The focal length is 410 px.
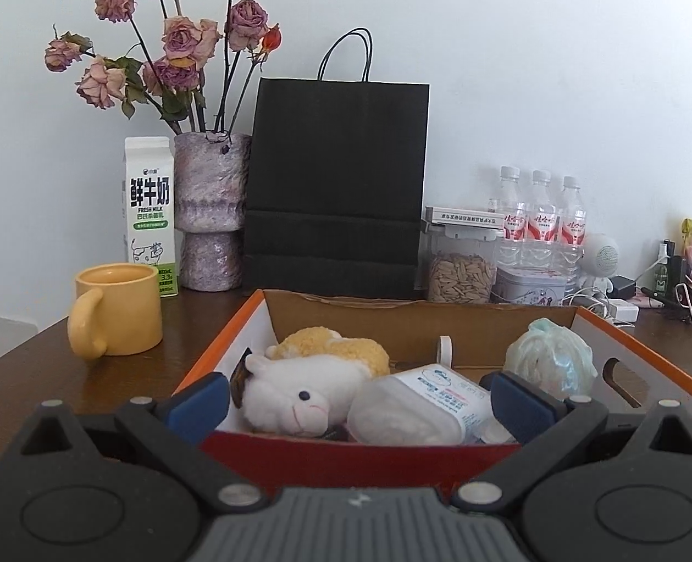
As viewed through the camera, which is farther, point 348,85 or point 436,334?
point 348,85

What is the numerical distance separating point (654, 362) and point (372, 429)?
8.96 inches

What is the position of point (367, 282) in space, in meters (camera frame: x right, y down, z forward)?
(0.031, 0.002, 0.594)

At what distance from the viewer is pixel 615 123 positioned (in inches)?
24.86

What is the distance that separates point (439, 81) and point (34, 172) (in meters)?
0.841

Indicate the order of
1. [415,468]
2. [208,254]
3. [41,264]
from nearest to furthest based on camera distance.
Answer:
[415,468] < [208,254] < [41,264]

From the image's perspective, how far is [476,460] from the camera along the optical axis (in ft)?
0.533

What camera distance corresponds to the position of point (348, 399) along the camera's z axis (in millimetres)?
246

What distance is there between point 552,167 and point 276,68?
20.47 inches

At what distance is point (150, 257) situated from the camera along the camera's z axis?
1.772 feet

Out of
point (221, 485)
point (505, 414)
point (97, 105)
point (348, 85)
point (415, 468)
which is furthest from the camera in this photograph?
point (348, 85)

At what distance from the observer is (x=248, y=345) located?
1.000ft

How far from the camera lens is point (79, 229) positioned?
2.293 ft

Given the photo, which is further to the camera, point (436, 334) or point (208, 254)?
point (208, 254)

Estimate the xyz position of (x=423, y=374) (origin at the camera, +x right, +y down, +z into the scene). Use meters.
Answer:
(0.050, 0.061, 0.257)

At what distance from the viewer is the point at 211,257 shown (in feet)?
1.973

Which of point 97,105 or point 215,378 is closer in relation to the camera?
point 215,378

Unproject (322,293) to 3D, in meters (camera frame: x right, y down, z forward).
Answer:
(-0.035, 0.018, 0.600)

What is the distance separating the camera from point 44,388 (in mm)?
285

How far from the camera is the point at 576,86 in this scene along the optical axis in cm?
62.0

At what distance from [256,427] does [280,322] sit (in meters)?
0.158

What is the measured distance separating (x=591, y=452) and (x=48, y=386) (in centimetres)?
39.2

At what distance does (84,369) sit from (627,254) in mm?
906
